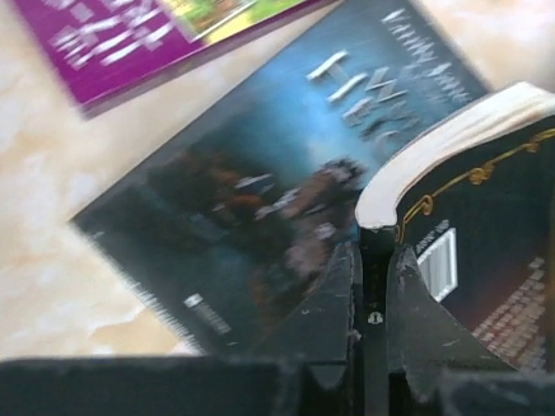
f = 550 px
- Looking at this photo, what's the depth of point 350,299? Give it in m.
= 0.103
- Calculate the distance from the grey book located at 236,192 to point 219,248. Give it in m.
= 0.029
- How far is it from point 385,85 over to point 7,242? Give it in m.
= 0.203
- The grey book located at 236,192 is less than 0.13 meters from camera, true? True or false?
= False
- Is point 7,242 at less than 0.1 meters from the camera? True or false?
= False
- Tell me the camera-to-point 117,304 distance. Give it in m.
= 0.287
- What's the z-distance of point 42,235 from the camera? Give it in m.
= 0.288
